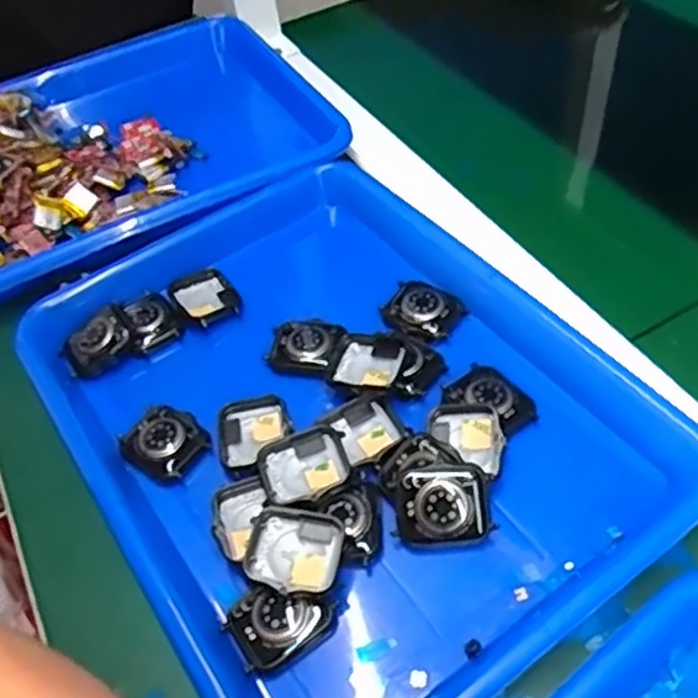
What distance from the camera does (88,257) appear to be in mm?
481

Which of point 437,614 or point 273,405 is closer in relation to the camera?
point 437,614

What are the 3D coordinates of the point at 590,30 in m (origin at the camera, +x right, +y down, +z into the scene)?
(0.275, -0.364, 0.840)

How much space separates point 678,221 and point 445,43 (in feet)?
1.909

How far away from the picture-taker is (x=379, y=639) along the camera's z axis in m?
0.325

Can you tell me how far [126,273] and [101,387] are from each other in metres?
0.075

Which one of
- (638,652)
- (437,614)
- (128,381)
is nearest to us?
(638,652)

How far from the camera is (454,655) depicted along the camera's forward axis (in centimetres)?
31.7

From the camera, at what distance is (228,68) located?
67.6 cm

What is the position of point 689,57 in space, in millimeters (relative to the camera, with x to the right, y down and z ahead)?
(494, -422, 1065)

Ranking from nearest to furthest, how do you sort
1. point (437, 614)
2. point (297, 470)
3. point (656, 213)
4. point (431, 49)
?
point (437, 614) < point (297, 470) < point (431, 49) < point (656, 213)

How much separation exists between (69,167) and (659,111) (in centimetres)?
92.5

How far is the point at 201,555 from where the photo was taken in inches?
13.99

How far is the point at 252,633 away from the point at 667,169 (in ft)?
3.569

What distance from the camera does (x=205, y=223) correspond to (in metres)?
0.485

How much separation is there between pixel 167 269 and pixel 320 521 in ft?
0.707

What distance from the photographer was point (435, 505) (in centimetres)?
33.8

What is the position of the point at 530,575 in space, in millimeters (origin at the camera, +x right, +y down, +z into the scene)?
(83, 103, 336)

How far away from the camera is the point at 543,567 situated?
13.29 inches

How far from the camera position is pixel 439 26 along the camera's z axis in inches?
32.46

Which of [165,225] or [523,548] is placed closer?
[523,548]

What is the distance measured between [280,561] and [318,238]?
0.890 ft

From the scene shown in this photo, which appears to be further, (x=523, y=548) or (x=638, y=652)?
(x=523, y=548)
